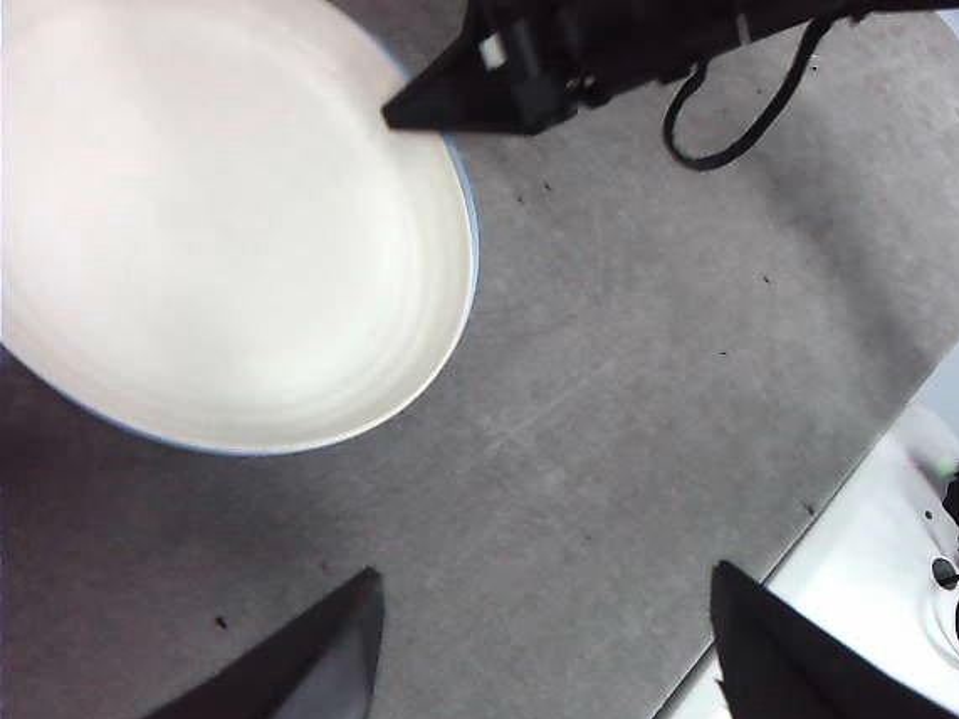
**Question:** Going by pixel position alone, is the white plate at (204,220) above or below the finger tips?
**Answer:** The white plate at (204,220) appears above the finger tips in the frame.

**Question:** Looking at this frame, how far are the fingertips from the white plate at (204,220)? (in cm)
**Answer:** About 22.4 cm straight-line.

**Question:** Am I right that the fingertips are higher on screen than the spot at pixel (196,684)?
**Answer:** Yes.

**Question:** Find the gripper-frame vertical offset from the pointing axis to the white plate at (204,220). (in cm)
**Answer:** It's 3.6 cm up.

